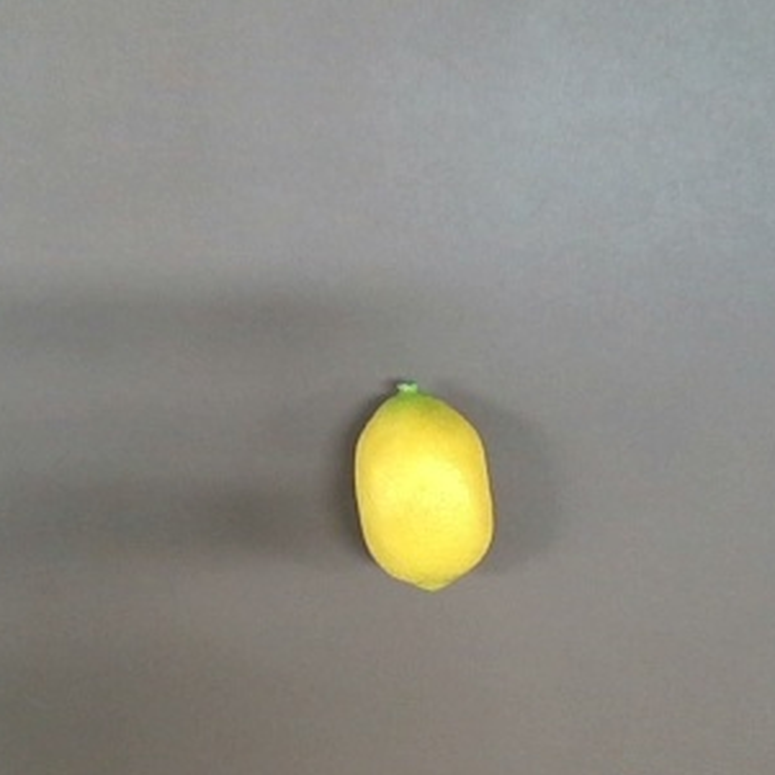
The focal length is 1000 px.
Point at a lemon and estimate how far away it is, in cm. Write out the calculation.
Position in the image: (418, 457)
Edge pixels: (409, 383), (435, 588)
Span in the image = sqrt((435 - 409)**2 + (588 - 383)**2) = 207 px
Physical span ~ 9.1 cm
Depth = focal length * physical span / span in the image = 1000 * 9.1 / 207 = 44.0 cm
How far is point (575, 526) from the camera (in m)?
0.48
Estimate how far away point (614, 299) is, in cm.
45.6
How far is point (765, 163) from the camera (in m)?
0.44
